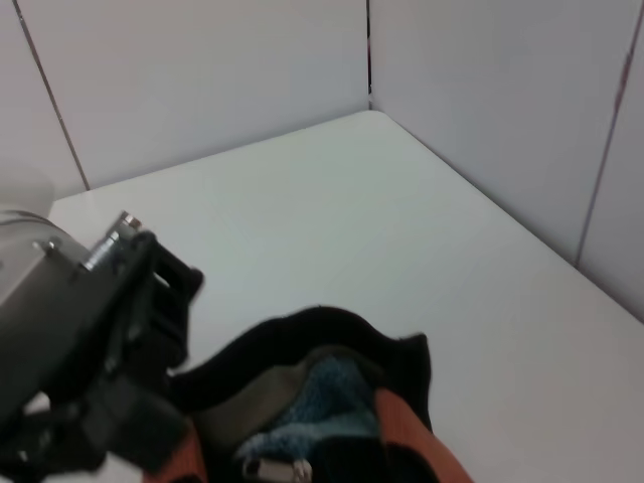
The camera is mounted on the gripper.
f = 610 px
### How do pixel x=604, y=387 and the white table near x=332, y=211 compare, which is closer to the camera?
pixel x=604, y=387

